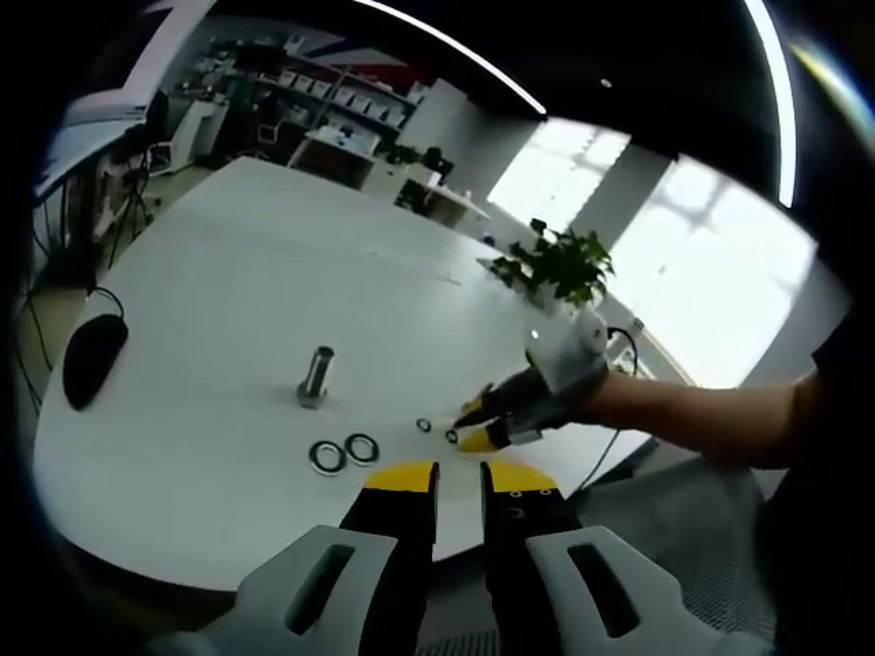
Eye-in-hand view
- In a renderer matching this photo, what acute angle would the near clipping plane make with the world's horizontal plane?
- 62°.
